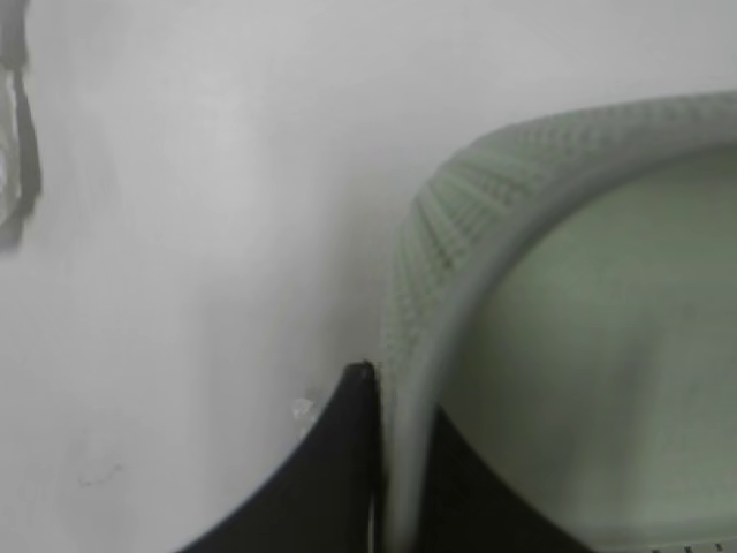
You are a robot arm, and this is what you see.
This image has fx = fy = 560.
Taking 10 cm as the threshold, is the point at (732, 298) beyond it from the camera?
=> yes
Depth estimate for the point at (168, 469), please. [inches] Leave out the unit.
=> 8.5
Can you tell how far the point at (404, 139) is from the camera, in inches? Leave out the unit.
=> 7.9
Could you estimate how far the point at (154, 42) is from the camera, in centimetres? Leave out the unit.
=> 18.8
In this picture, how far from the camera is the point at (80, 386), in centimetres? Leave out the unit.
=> 20.8
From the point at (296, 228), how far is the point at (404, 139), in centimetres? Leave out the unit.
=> 5.0
